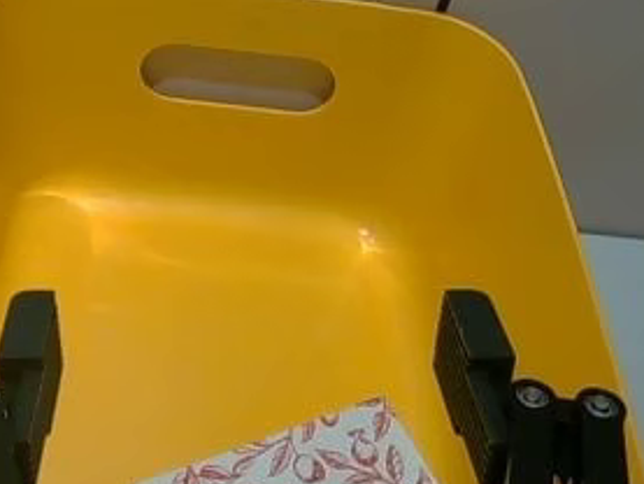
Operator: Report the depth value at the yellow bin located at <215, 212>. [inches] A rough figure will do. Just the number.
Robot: 16
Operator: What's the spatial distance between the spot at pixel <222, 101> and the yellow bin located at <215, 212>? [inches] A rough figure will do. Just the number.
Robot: 2
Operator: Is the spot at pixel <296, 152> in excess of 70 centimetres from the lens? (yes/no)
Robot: No.
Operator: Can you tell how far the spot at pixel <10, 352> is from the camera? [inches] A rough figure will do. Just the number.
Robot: 6
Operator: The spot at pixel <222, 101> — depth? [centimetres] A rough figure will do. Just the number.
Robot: 39
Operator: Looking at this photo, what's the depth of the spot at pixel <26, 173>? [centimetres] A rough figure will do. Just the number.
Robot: 39
